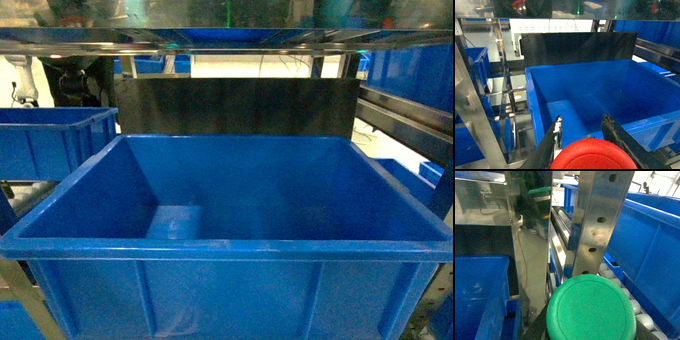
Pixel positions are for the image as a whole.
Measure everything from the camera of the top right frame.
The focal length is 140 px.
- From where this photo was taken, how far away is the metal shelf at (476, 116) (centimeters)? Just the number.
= 24.1
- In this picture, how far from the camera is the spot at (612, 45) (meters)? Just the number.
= 0.591
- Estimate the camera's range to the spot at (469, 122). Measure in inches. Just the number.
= 9.6
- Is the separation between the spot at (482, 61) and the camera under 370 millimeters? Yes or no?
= no
